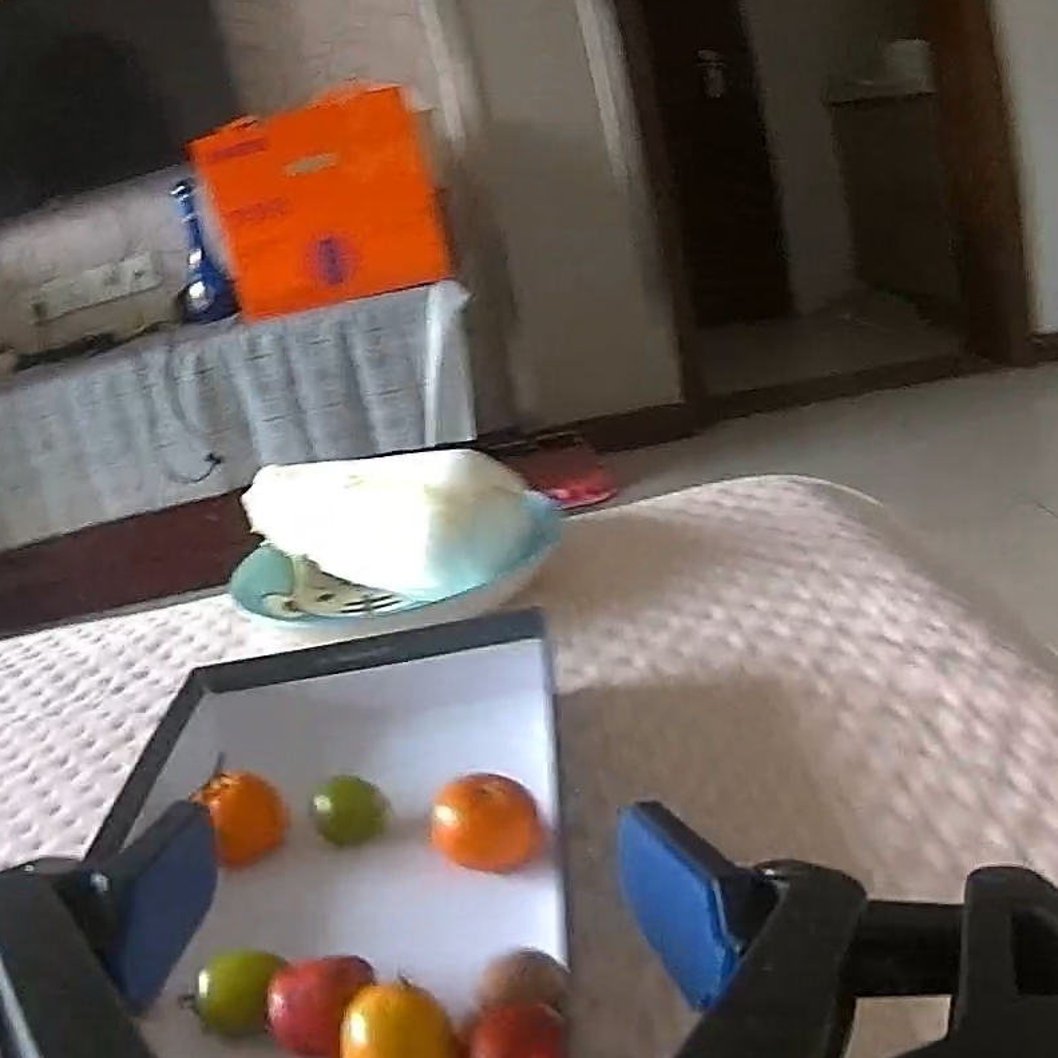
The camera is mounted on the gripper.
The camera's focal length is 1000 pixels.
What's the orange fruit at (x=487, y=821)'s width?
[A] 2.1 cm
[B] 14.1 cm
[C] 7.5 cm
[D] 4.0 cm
[D] 4.0 cm
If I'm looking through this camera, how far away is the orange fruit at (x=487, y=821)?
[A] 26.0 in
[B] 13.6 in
[B] 13.6 in
